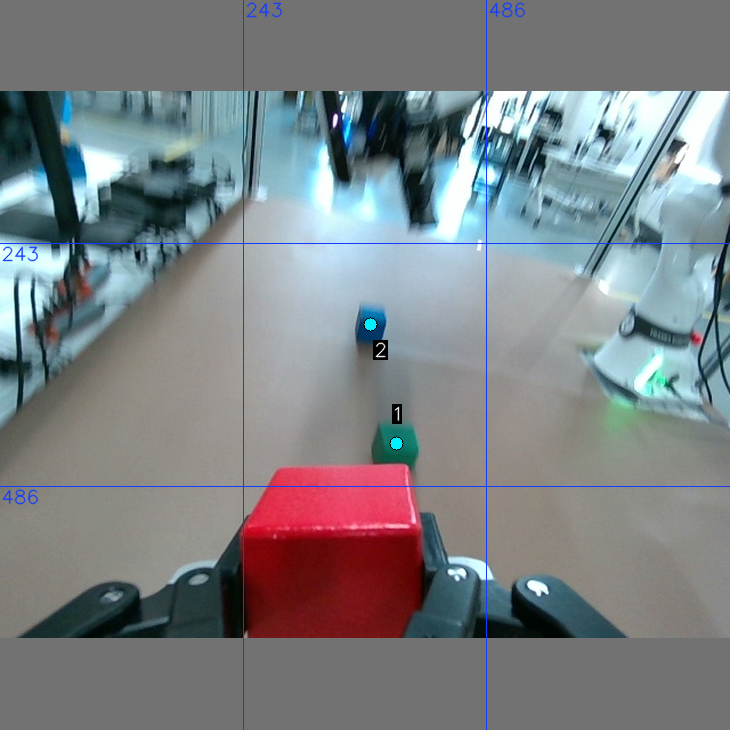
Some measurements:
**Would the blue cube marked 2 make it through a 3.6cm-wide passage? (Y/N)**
N

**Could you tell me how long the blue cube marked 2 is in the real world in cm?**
7.6

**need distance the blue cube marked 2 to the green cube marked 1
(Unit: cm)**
31.0

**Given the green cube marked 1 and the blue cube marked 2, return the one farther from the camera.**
blue cube

